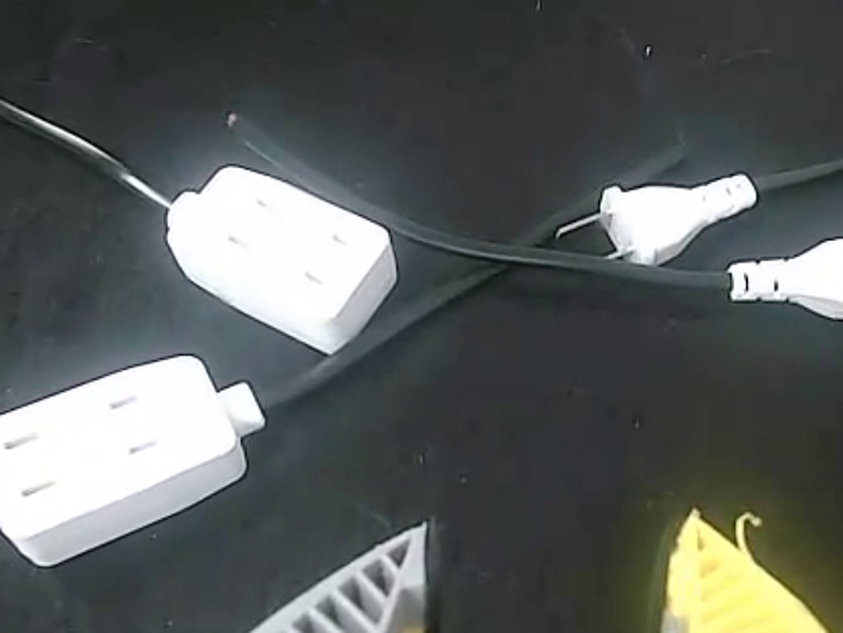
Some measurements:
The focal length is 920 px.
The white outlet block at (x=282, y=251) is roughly 3 cm across.
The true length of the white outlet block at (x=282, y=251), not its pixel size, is 6 cm.
